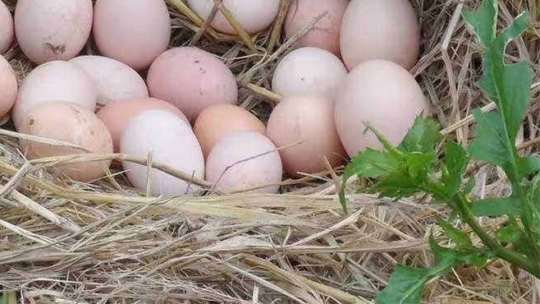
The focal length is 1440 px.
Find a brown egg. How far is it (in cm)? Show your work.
Location: (68, 133)
Edge pixels: (25, 115), (109, 162)
Size in pixels = sqrt((109 - 25)**2 + (162 - 115)**2) = 96 px
Actual size ~ 4.9 cm
Depth = focal length * actual size / size in pixels = 1440 * 4.9 / 96 = 73.5 cm
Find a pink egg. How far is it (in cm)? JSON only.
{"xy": [131, 21], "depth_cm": 80.8}
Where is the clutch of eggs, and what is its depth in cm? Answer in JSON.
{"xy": [155, 73], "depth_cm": 80.9}
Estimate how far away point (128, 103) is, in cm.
77.4
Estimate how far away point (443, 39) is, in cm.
78.4
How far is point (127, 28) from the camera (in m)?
0.808
